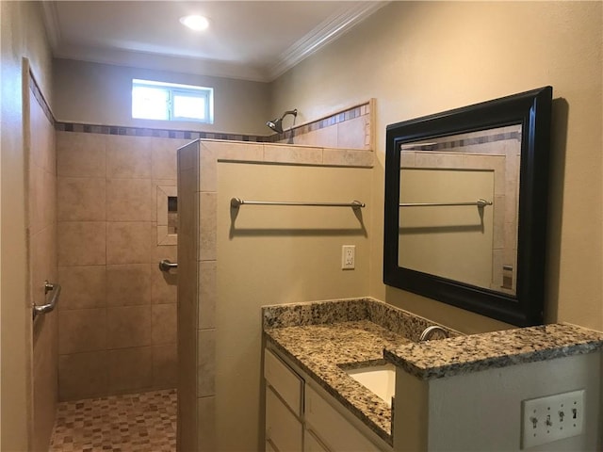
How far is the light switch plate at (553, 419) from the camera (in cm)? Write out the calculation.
Edge pixels: (521, 425), (584, 413)
Physical span ≈ 16.0 cm
Apparent span = √((584 - 521)² + (425 - 413)²) = 64 px
Focal length ≈ 480 px
Depth = focal length × physical span / apparent span = 480 × 16.0 / 64 = 120.0 cm
